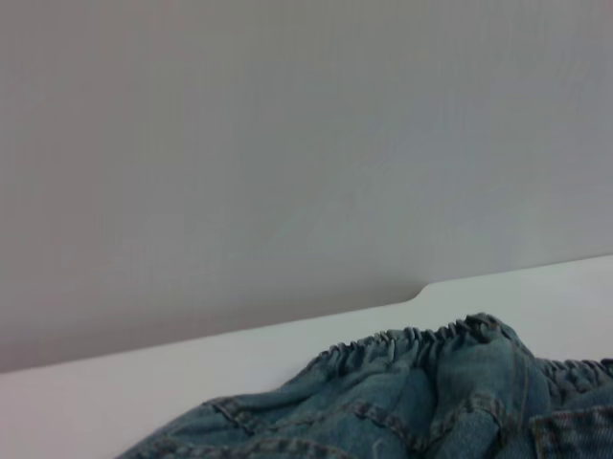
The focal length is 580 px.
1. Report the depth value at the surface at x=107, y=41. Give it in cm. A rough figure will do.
That's 31 cm.
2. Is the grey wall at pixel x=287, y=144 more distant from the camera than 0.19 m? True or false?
True.
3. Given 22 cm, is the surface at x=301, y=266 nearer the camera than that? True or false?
False.
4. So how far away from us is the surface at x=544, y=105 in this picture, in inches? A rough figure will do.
Close to 20 in.
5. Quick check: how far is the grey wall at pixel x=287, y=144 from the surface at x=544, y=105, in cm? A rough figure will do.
Best guess: 25 cm.
